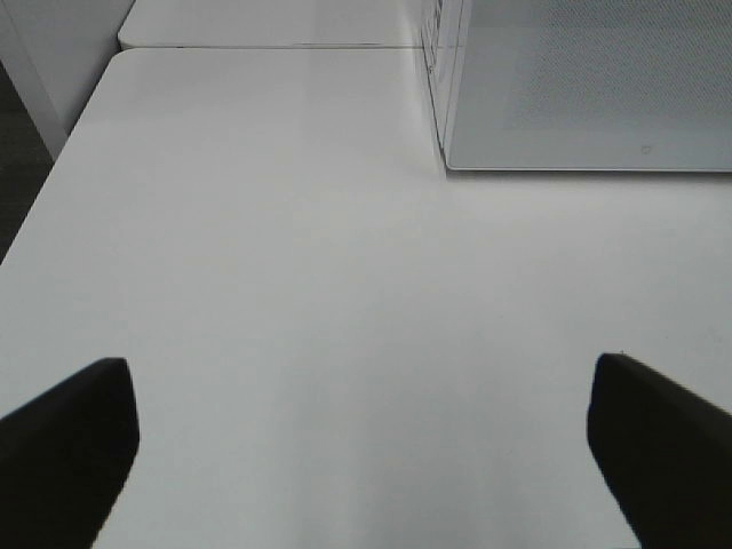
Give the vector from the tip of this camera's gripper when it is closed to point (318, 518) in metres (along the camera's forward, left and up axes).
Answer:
(0.200, 0.025, -0.120)

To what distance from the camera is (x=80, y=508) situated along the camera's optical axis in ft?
0.325

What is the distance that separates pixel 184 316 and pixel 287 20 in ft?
1.543

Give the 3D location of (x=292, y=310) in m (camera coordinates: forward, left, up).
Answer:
(0.420, 0.053, -0.045)

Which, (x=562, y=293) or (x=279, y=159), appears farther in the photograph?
(x=279, y=159)

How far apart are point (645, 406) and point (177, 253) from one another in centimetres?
41.2

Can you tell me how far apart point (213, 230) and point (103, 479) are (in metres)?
0.384

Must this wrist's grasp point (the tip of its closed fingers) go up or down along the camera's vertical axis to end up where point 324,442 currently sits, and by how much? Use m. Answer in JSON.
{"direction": "down", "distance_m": 0.087}

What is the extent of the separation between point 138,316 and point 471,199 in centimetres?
29.1

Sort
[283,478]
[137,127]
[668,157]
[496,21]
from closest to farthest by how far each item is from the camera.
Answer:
[283,478] < [496,21] < [668,157] < [137,127]

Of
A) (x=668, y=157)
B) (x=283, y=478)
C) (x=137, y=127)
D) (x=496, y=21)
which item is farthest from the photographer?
(x=137, y=127)

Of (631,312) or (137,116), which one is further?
(137,116)

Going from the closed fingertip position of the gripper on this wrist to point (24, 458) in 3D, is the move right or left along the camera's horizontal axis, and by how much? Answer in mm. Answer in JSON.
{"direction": "left", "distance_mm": 50}

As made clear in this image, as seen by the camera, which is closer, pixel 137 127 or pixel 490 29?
pixel 490 29

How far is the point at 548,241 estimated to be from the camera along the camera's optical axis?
1.525 feet

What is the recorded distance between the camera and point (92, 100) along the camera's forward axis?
613 millimetres

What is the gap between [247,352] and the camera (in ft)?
1.295

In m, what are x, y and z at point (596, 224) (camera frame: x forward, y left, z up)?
(0.481, -0.197, 0.021)

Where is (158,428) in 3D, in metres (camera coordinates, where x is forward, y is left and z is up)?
(0.357, 0.129, -0.112)

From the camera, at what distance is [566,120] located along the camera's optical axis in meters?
0.478

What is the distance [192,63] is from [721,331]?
1.937 feet

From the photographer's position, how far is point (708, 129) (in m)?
0.491

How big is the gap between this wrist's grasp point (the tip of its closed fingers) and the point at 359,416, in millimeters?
253

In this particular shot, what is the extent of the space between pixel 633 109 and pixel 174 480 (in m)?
0.441

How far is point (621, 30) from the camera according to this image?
1.379 feet

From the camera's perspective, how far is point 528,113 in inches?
18.56

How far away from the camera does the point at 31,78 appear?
0.547 meters
